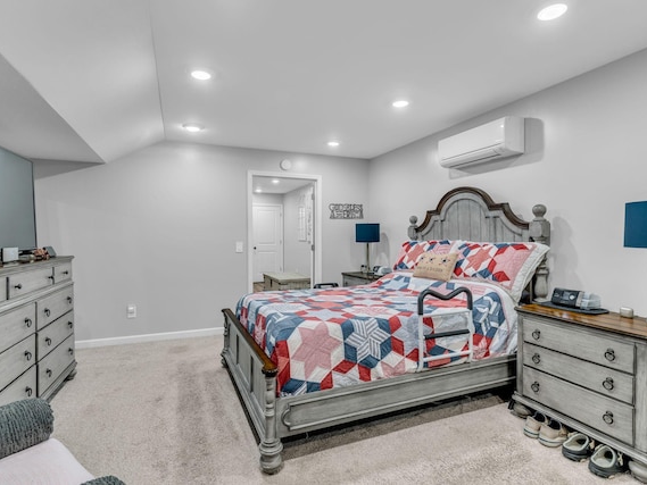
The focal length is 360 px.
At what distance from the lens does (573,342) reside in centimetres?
213

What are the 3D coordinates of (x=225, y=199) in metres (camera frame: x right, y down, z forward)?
(-1.23, -0.54, 4.51)

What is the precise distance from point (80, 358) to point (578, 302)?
4387 mm

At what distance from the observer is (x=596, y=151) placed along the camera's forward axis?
2.51 meters

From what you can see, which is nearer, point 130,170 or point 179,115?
point 179,115

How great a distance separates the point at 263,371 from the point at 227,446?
0.63 metres

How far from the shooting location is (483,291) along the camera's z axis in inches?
107

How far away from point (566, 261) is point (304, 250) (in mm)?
5194

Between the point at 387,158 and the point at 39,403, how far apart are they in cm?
449

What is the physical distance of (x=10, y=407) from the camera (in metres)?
1.05

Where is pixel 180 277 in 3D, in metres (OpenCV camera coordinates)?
(-1.73, 0.43, 4.34)

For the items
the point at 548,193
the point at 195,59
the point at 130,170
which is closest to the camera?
the point at 195,59

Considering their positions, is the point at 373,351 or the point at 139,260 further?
the point at 139,260

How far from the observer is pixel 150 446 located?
2.11m

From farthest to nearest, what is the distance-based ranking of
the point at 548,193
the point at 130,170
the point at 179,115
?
the point at 130,170 > the point at 179,115 > the point at 548,193

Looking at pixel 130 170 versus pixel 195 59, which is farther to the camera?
pixel 130 170

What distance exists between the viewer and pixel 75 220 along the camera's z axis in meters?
3.91

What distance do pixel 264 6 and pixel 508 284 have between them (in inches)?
95.8

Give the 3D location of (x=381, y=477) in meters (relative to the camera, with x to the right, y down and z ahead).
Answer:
(0.29, 1.20, 1.83)

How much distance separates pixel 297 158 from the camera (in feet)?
16.0

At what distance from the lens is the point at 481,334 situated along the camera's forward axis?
2.52 metres

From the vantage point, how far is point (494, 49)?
2252 millimetres

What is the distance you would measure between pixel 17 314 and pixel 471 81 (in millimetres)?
3444
